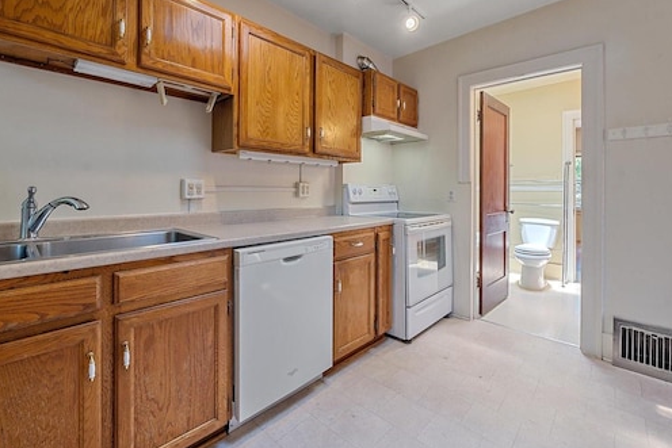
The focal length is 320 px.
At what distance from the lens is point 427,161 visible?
291 centimetres

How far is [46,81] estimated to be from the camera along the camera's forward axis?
4.57 feet

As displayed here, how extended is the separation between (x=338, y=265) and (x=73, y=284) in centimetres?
124

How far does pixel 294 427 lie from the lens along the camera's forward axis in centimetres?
160

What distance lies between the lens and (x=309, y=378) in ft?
5.85

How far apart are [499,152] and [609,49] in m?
1.17

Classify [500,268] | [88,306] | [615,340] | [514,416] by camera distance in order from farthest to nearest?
[500,268], [615,340], [514,416], [88,306]

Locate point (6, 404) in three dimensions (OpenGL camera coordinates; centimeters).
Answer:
(-94, -51, -97)

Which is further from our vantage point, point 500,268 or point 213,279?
point 500,268

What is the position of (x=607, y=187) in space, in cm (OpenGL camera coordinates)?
(177, 25, -201)

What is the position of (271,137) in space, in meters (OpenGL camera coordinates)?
(-0.39, 0.54, -1.89)

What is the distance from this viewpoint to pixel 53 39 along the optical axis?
117cm

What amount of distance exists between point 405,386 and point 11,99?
7.76 feet

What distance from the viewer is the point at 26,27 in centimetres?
111

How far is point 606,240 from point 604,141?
2.12ft

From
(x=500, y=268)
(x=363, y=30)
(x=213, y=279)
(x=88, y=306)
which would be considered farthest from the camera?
(x=500, y=268)

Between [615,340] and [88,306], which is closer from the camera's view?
[88,306]

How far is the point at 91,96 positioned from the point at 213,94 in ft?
1.82

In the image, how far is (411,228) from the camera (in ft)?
7.62

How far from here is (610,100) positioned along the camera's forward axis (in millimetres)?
1955

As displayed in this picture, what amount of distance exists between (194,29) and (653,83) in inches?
104

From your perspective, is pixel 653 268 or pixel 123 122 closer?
pixel 123 122

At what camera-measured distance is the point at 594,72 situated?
78.3 inches
